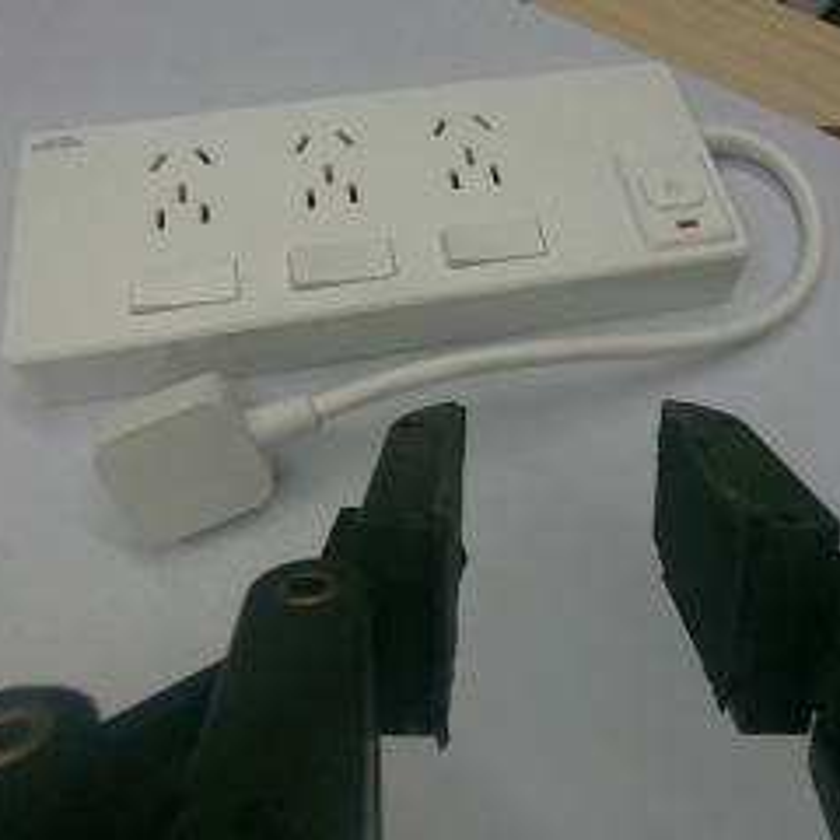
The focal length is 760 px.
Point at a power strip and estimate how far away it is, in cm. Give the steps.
Position in the image: (365, 211)
Edges: (12, 275), (719, 179)
Apparent size = sqrt((719 - 12)**2 + (275 - 179)**2) = 713 px
True size ~ 21.3 cm
Depth = focal length * true size / apparent size = 760 * 21.3 / 713 = 22.7 cm
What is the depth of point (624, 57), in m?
0.303
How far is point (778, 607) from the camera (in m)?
0.076
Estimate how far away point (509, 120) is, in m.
0.249
